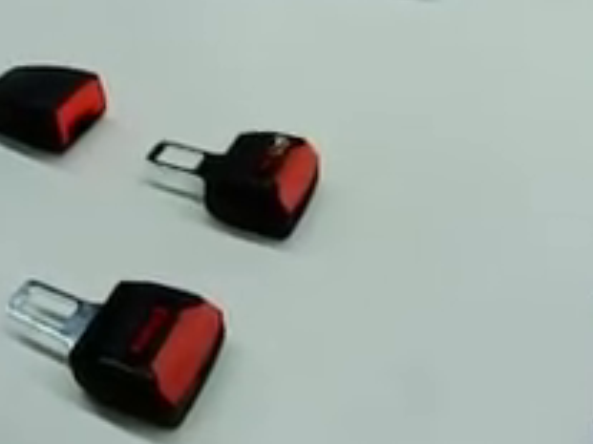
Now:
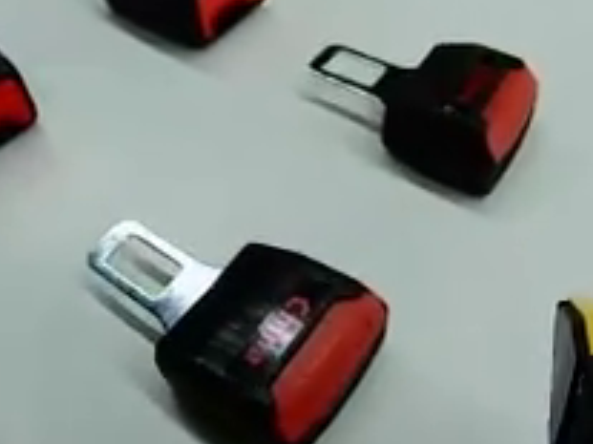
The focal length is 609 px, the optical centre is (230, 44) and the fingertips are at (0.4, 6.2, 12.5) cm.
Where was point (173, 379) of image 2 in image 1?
[81, 378]
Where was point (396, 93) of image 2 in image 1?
[213, 172]
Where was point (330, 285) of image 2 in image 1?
[181, 299]
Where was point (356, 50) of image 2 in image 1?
[180, 143]
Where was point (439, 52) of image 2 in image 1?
[242, 140]
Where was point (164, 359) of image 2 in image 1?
[74, 364]
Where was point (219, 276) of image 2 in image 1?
[102, 306]
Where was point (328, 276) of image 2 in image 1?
[178, 294]
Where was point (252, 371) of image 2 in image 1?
[137, 357]
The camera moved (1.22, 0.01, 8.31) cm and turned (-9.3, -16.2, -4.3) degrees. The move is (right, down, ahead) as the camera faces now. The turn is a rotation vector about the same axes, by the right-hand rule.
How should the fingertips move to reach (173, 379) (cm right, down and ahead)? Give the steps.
In image 1: (81, 378)
Lens distortion: too large to triangulate
Depth by eye: about 14.5 cm
Right of the camera: about -1.5 cm
Down from the camera: about 9.0 cm
From the fingertips = (right, down, depth) - fingertips = (-1.5, 9.0, 14.5) - (0.4, 6.2, 12.5) = (-1.9, 2.8, 2.0) cm
Is that point where the fingertips would close? no
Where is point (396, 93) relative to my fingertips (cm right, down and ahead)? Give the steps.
In image 1: (213, 172)
Lens distortion: too large to triangulate
Depth by eye: about 21.9 cm
Right of the camera = (x - centre x) * depth / focal length = (396 - 230) * 21.9 / 609 = 6.0 cm
Down from the camera = (y - centre y) * depth / focal length = (93 - 44) * 21.9 / 609 = 1.8 cm
From the fingertips = (right, down, depth) - fingertips = (6.0, 1.8, 21.9) - (0.4, 6.2, 12.5) = (5.6, -4.4, 9.4) cm
Is that point where the fingertips would close? no
